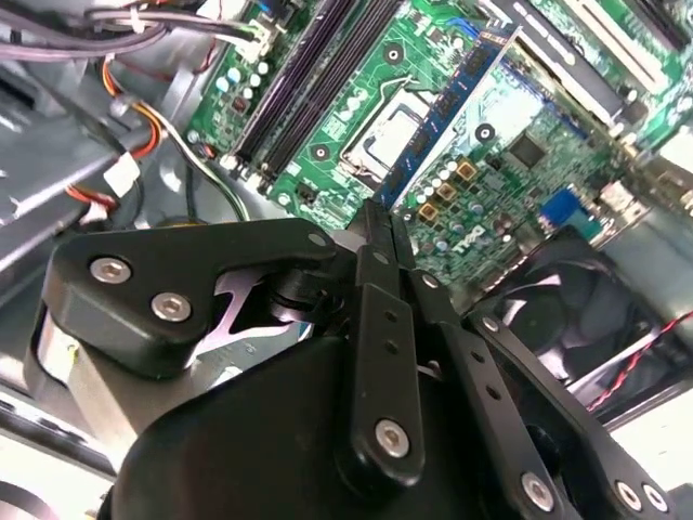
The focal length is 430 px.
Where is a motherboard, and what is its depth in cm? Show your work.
Pixel: (316, 111)
Endpoints: (208, 145), (661, 145)
Span in pixels = 661 - 208 = 453 px
Real span: about 28.9 cm
Distance from the camera = focal length * real span / span in pixels = 430 * 28.9 / 453 = 27.4 cm
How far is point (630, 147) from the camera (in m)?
0.20
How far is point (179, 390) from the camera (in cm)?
7.5
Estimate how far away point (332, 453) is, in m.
0.07
